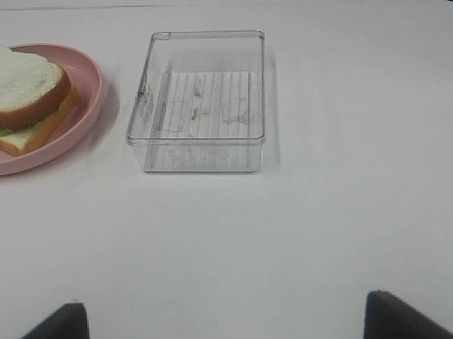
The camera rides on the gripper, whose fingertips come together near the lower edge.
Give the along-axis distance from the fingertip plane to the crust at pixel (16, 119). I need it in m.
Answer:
About 0.37 m along the axis.
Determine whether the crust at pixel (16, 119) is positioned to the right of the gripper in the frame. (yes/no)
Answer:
No.
